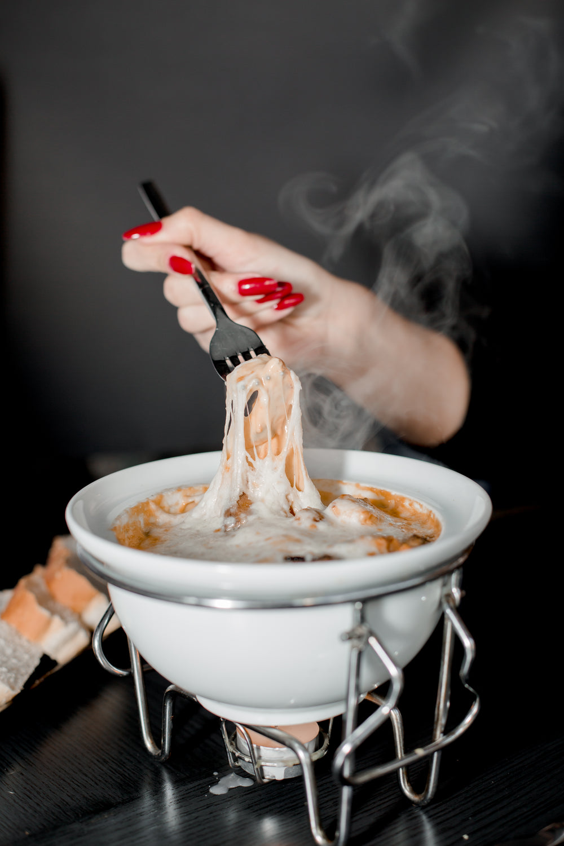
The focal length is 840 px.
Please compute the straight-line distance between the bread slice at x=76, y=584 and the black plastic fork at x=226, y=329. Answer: 17.5 cm
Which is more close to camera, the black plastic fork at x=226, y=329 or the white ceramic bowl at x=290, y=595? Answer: the white ceramic bowl
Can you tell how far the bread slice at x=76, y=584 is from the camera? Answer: 49.4 cm
